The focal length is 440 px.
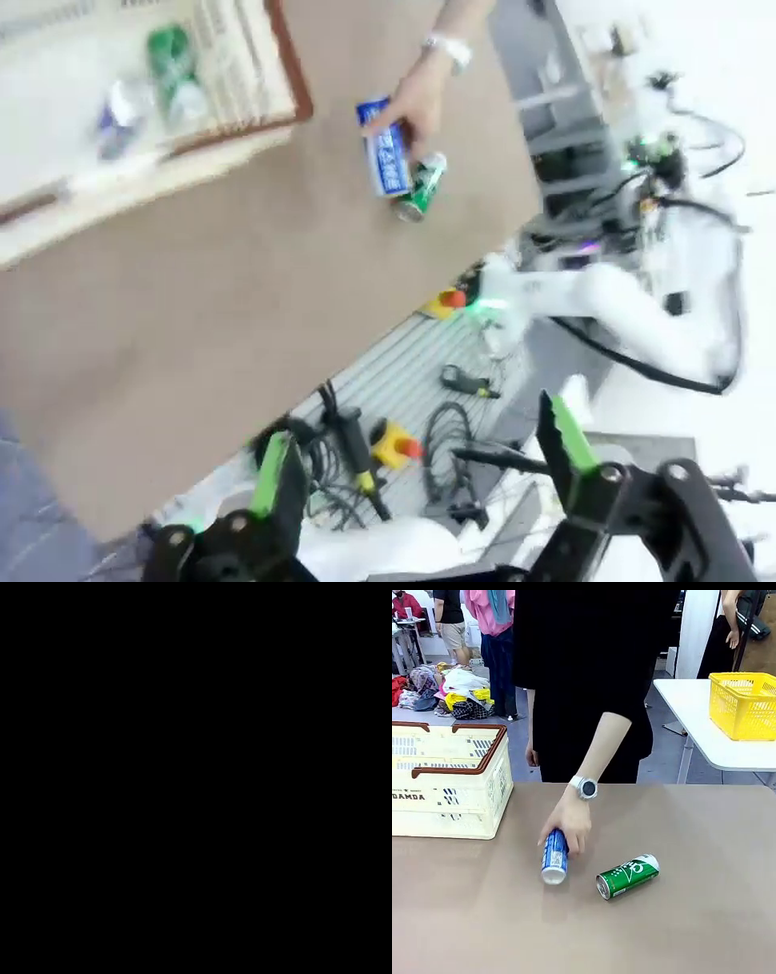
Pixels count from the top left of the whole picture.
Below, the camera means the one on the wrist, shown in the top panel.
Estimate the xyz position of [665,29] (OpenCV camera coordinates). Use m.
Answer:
(2.401, -2.333, 2.735)

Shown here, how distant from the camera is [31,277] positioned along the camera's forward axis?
1.180 feet

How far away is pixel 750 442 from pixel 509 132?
2523mm

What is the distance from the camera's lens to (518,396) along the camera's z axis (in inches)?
50.23

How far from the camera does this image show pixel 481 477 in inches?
42.75

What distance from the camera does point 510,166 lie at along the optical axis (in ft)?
3.326

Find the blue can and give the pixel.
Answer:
(386,159)

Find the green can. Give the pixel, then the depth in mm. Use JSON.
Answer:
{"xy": [423, 186], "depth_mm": 718}

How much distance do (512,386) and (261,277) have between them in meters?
0.912

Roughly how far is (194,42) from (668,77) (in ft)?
8.460

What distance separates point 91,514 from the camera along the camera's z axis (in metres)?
0.385

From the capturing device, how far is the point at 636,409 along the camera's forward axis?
3001mm

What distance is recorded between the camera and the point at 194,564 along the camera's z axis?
7.8 cm

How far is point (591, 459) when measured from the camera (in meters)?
0.095

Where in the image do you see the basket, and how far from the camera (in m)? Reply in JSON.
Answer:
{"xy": [284, 73], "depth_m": 0.361}

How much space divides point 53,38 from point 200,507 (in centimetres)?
68.6

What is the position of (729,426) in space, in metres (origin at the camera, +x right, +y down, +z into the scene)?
(2.235, 0.841, 2.178)

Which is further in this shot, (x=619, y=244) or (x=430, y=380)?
(x=619, y=244)

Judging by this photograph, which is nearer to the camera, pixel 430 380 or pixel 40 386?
pixel 40 386

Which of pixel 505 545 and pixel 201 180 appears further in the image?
pixel 505 545
